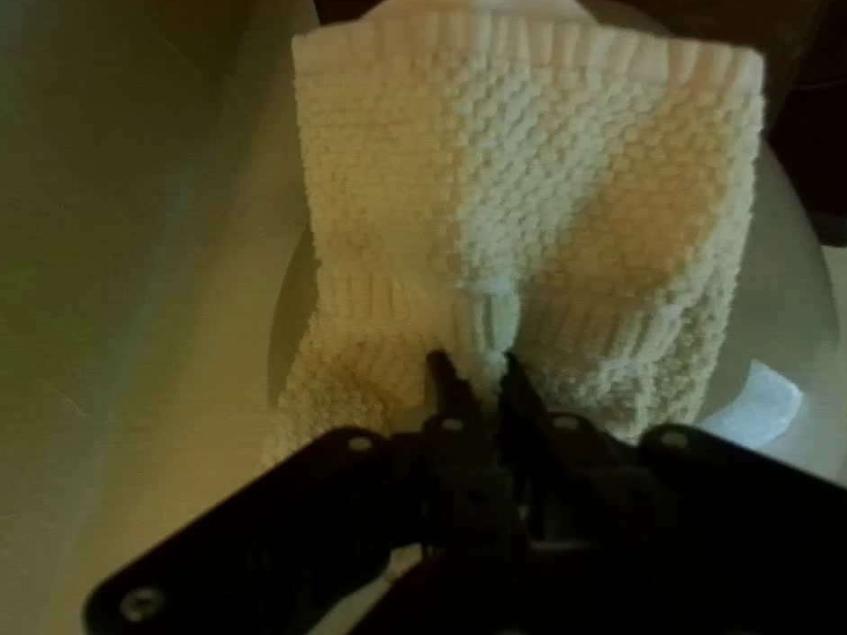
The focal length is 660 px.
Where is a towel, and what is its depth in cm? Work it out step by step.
Position in the image: (523, 168)
Endpoints: (309, 218), (746, 239)
Size in the image = √((746 - 309)² + (239 - 218)²) = 438 px
True size ≈ 10.3 cm
Depth = focal length × true size / size in the image = 660 × 10.3 / 438 = 15.5 cm
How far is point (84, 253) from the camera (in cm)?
44.0
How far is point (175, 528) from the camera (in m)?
0.45
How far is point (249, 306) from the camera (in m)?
0.52
